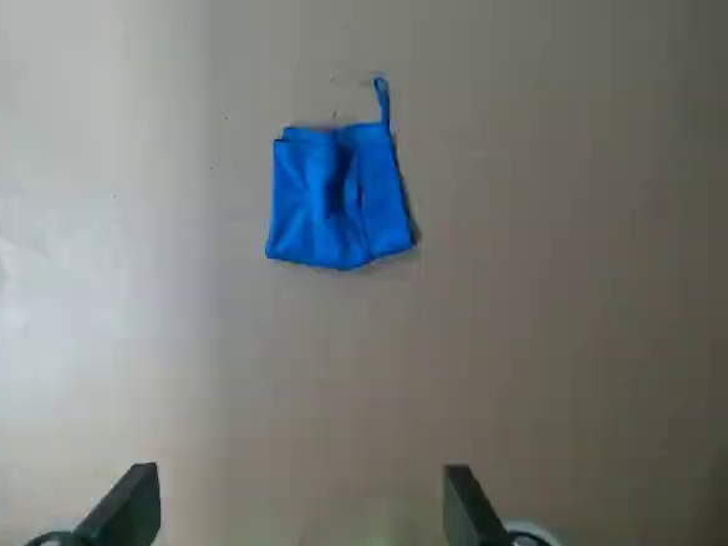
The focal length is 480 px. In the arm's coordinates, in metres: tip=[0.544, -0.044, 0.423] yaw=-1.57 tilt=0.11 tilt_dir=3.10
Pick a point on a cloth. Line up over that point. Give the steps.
Cloth: pixel (339, 210)
Going straight down, the gripper lands at: (326, 267)
Offset right in the picture ≈ 0.014 m
Offset up in the picture ≈ 0.063 m
Picture right, in the arm's axes = (cos(yaw), sin(yaw)) = (cos(-1.57), sin(-1.57)) = (0.001, -1.000)
Picture up, in the arm's axes = (-sin(yaw), cos(yaw)) = (1.000, 0.001)
Move = offset right × picture right + offset up × picture up = 0.014 × (0.001, -1.000) + 0.063 × (1.000, 0.001) = (0.063, -0.014) m
Goal = tip + move = (0.544, -0.044) + (0.063, -0.014) = (0.607, -0.058) m
Length of the move = √(0.063² + (-0.014)²) = 0.065 m
Already lined up (within 0.02 m)? 0.065 ≥ 0.02, so no
